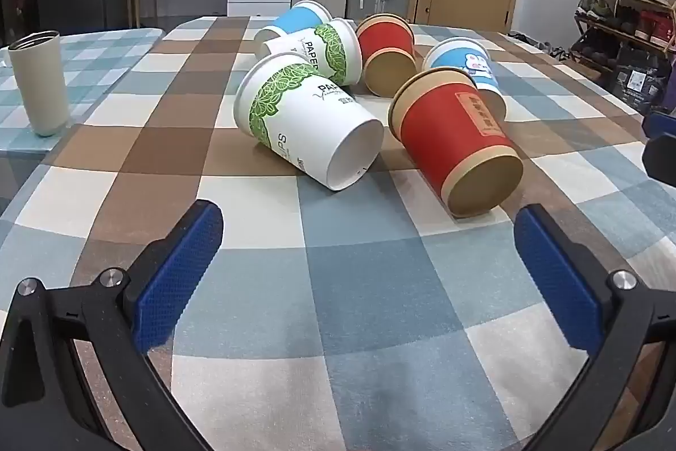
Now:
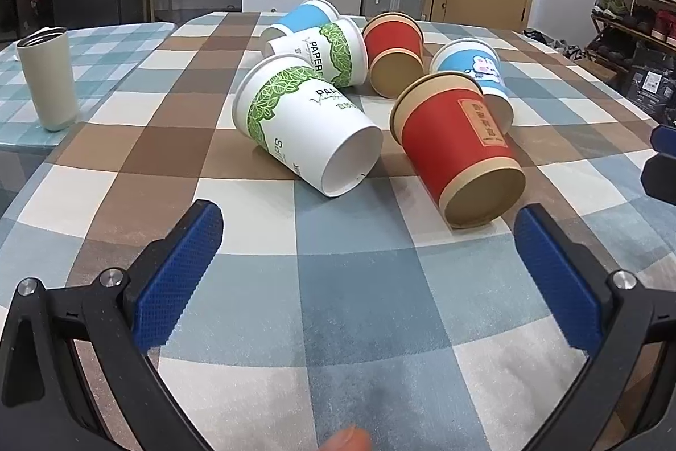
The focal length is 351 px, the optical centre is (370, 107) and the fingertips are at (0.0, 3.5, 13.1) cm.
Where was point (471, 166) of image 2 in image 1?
[471, 155]
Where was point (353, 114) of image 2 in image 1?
[355, 108]
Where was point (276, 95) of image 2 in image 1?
[279, 91]
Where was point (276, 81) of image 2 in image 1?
[278, 78]
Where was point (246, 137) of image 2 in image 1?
[247, 135]
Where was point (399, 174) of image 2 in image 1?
[398, 168]
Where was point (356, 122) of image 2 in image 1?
[358, 116]
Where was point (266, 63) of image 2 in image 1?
[264, 62]
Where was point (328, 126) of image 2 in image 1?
[332, 120]
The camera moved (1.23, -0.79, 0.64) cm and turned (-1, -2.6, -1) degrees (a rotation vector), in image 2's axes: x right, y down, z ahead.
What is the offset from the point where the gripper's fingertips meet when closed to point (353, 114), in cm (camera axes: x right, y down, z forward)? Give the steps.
In image 1: (355, 108)
Lens distortion: small
Corrected for the turn = (355, 108) rotated by (1, 2.6, 1) degrees = (371, 102)
Shift in x = 371 − 353 = 18 px
Pixels from centre = 371 − 370 = 1 px
Depth = (focal length × move right − pixels from centre × move ahead) ÷ shift = (351 × 1.23 − 1 × 0.64) ÷ 18 = (431.73 − 0.64) ÷ 18 = 431.09 ÷ 18 = 23.9 cm
Right of the camera = (x − centre x) × depth ÷ focal length = (353 − 370) × 23.9 ÷ 351 = -1.2 cm
Down from the camera = (y − centre y) × depth ÷ focal length = (114 − 107) × 23.9 ÷ 351 = 0.5 cm
Offset = (right, down, depth) − fingertips = (-1.2, 0.5, 23.9) − (0.0, 3.5, 13.1) = (-1.2, -3.0, 10.8) cm
Is that point where the fingertips would close? no
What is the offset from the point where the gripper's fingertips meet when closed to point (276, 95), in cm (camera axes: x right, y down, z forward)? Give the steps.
In image 1: (279, 91)
Lens distortion: small
Corrected for the turn = (279, 91) rotated by (1, 2.6, 1) degrees = (296, 84)
Shift in x = 296 − 276 = 20 px
Pixels from centre = 296 − 370 = -74 px
Depth = (focal length × move right − pixels from centre × move ahead) ÷ shift = (351 × 1.23 − (-74) × 0.64) ÷ 20 = (431.73 − (-47.36)) ÷ 20 = 479.09 ÷ 20 = 24.0 cm
Right of the camera ≈ -6.6 cm
Down from the camera ≈ -0.9 cm
Offset = (right, down, depth) − fingertips = (-6.6, -0.9, 24.0) − (0.0, 3.5, 13.1) = (-6.6, -4.4, 10.9) cm
Is that point where the fingertips would close? no
